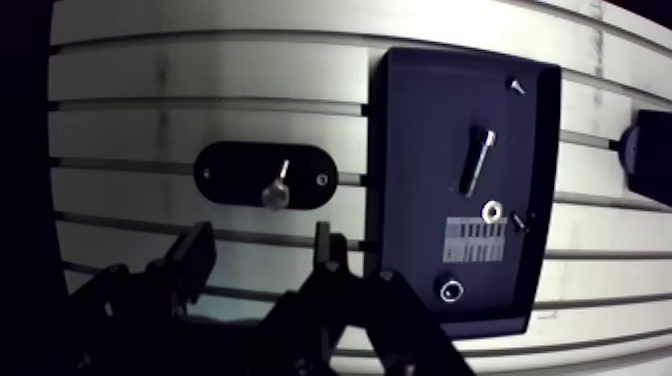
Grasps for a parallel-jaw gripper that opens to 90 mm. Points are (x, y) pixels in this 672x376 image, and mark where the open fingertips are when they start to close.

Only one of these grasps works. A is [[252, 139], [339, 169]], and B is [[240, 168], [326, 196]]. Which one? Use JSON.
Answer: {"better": "B", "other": "slips"}

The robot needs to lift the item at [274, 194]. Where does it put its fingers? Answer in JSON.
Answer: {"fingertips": [[258, 171], [305, 201]]}

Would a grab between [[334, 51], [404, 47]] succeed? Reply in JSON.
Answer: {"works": false, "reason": "finger_hits_object"}

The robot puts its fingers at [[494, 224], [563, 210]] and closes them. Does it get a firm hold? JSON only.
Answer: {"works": true}

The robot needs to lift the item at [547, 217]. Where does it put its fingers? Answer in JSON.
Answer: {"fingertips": [[361, 202], [399, 202]]}

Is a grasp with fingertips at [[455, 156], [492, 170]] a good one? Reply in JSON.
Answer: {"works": true}

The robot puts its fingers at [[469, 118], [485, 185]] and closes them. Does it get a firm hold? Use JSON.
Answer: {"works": false, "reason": "slips"}

